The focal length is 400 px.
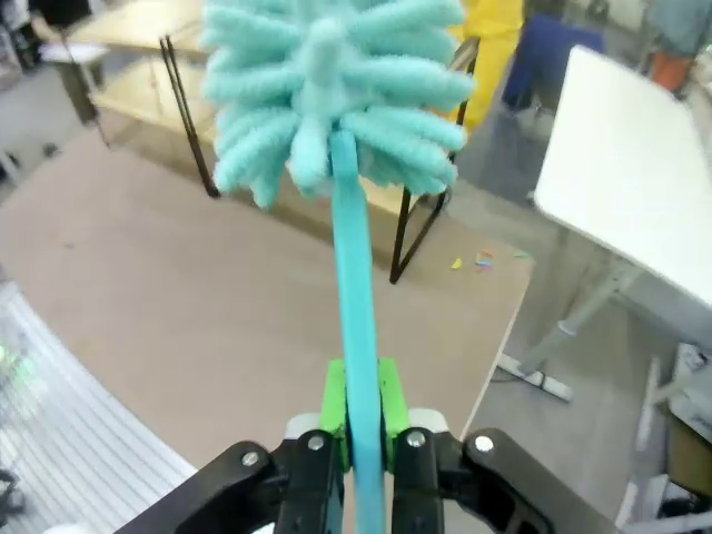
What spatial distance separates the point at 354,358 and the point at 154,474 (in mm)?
704

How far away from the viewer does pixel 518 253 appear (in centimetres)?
71.0

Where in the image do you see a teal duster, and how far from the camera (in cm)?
(334,89), 9.6 cm

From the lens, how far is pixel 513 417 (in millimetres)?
1406

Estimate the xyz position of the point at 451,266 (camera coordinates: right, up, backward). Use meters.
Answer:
(0.167, 0.015, -0.688)

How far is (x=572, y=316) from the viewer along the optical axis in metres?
1.102

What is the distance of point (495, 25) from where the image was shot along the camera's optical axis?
0.696m

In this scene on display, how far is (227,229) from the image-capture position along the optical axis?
2.376ft

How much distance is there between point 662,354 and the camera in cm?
151.3

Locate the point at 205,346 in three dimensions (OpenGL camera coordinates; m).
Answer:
(-0.237, -0.113, -0.596)

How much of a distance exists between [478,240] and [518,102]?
2121 millimetres

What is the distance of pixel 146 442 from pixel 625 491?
66.43 inches

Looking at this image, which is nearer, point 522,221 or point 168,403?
point 168,403

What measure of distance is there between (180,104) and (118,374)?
0.454 metres

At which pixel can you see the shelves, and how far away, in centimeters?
(122, 89), 75.4 centimeters

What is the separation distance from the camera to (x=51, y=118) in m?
2.394

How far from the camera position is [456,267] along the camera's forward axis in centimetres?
68.7

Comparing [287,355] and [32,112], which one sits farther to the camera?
[32,112]

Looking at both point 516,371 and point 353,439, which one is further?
point 516,371
